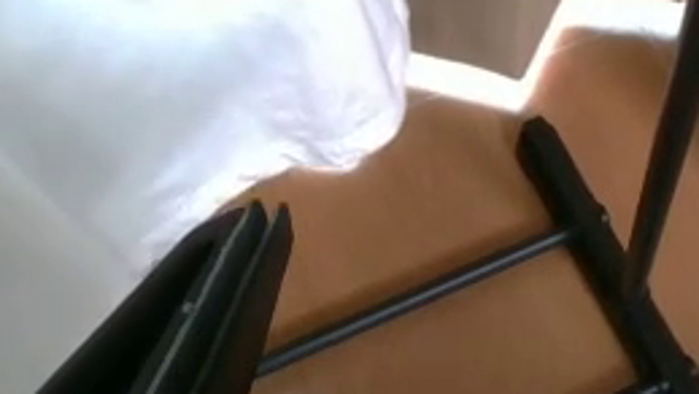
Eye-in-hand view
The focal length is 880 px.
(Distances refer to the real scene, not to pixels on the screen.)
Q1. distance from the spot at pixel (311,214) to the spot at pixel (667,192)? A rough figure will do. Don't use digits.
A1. Fifteen inches.

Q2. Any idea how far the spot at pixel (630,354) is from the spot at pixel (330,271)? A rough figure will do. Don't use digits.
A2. Eleven inches.

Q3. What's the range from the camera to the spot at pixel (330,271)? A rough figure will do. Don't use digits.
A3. Thirty-three inches.

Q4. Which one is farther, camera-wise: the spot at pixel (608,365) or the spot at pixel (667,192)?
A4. The spot at pixel (608,365).

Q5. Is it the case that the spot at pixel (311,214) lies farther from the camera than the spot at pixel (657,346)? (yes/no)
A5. Yes.

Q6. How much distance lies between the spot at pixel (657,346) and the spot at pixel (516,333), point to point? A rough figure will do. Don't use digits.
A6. Five inches.

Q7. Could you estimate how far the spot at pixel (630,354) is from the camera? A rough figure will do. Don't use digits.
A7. Twenty-nine inches.

